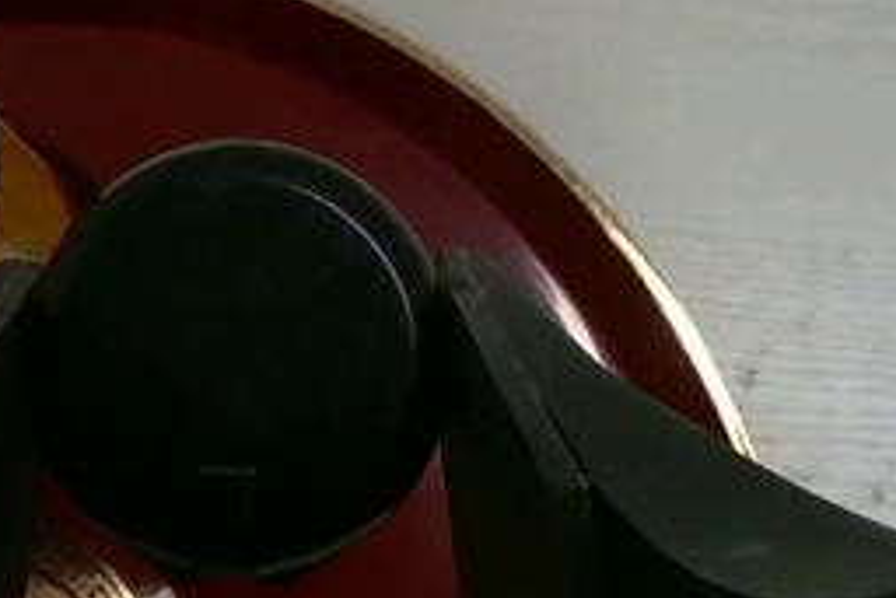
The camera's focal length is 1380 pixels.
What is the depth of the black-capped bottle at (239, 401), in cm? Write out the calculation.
Actual span ≈ 4.1 cm
Endpoints: (239, 141), (239, 578)
Span in the image = 578 - 141 = 437 px
Distance = focal length · actual span / span in the image = 1380 · 4.1 / 437 = 12.9 cm
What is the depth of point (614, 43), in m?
0.294
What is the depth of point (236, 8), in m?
0.285
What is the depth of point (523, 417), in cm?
9.7
